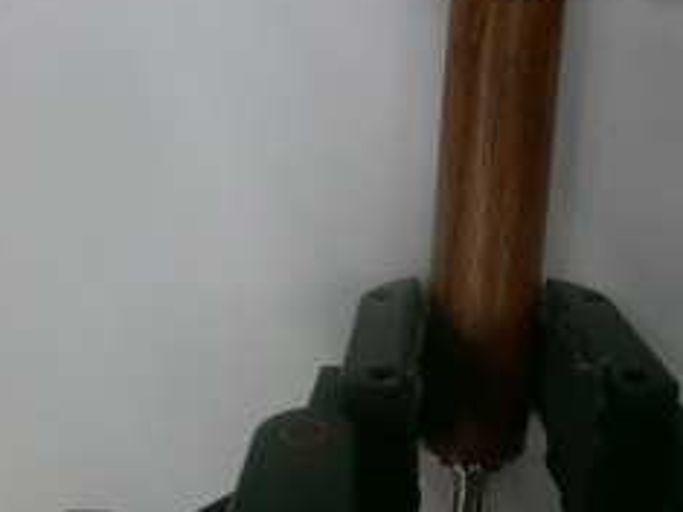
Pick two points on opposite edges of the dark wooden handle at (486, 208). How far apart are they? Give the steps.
Real size ≈ 1.5 cm
Edges: (438, 204), (545, 214)
Size in the image = √((545 − 438)² + (214 − 204)²) = 107 px
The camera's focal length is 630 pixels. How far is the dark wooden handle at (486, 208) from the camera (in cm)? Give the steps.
Distance = focal length × real size / size in the image = 630 × 1.5 / 107 = 8.8 cm
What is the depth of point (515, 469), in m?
0.113
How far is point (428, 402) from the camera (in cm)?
9.1
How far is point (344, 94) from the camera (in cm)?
10.9
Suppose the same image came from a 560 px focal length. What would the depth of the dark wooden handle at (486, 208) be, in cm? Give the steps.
Distance = focal length × real size / size in the image = 560 × 1.5 / 107 = 7.9 cm
